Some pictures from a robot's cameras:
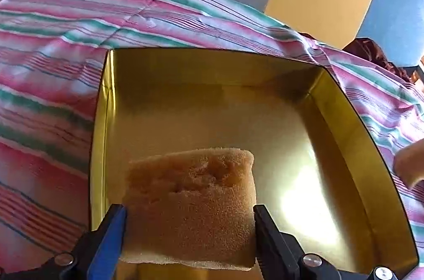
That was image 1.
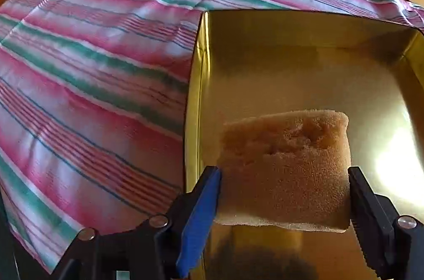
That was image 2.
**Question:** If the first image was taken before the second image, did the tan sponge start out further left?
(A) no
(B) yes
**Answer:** (B) yes

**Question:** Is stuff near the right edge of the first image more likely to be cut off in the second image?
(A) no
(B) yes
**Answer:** (B) yes

